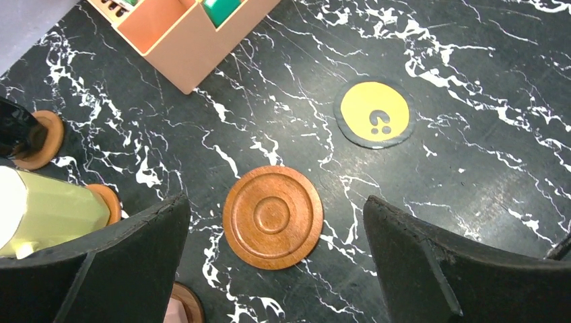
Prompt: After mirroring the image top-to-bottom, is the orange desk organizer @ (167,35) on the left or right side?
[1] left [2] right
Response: [1]

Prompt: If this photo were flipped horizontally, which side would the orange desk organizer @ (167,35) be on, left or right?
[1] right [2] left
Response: [1]

